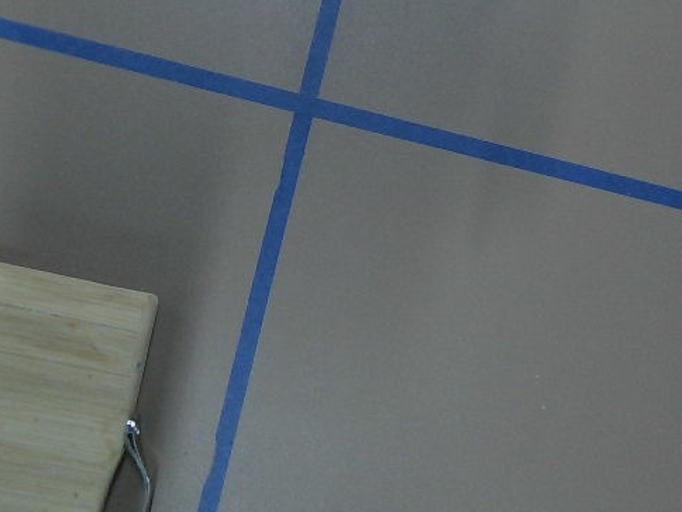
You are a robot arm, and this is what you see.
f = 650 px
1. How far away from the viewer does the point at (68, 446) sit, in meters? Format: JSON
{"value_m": 0.323}
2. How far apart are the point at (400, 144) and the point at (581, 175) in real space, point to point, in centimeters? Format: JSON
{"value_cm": 10.2}
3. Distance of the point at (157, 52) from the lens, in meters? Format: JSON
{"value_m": 0.341}
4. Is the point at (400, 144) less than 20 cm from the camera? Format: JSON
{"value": false}
